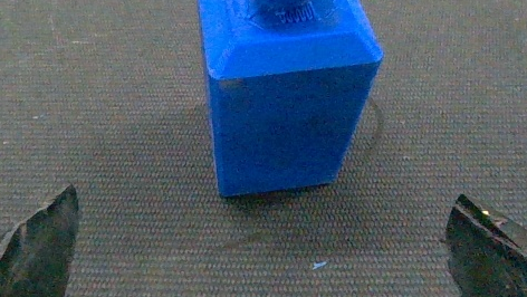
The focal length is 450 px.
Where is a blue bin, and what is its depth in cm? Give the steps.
Location: (294, 53)
Opposite edges: (205, 67), (379, 48)
Span in the image = √((379 - 205)² + (67 - 48)²) = 175 px
Actual span ≈ 4.7 cm
Depth = focal length × actual span / span in the image = 450 × 4.7 / 175 = 12.1 cm
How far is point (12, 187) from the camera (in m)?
0.181
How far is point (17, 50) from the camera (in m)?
0.229
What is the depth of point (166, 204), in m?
0.176
